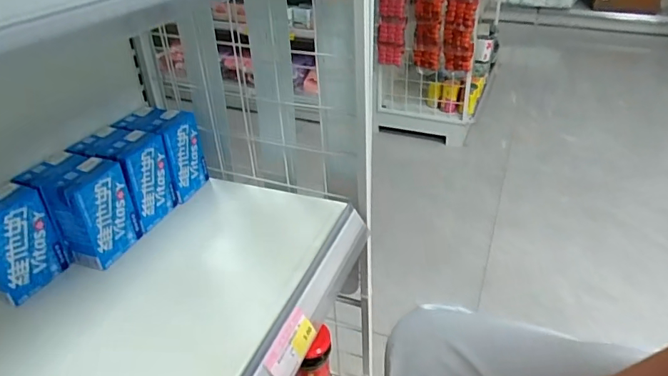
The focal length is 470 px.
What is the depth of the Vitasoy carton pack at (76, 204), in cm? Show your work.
Edges: (52, 156), (124, 252)
Physical span ≈ 13.4 cm
Apparent span = √((124 − 52)² + (252 − 156)²) = 120 px
Depth = focal length × physical span / apparent span = 470 × 13.4 / 120 = 52.5 cm
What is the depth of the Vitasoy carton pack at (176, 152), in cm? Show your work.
Edges: (135, 111), (200, 188)
Physical span ≈ 13.6 cm
Apparent span = √((200 − 135)² + (188 − 111)²) = 101 px
Depth = focal length × physical span / apparent span = 470 × 13.6 / 101 = 63.3 cm
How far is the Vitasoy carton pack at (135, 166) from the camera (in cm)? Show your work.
Edges: (100, 129), (172, 209)
Physical span ≈ 13.3 cm
Apparent span = √((172 − 100)² + (209 − 129)²) = 108 px
Depth = focal length × physical span / apparent span = 470 × 13.3 / 108 = 57.9 cm
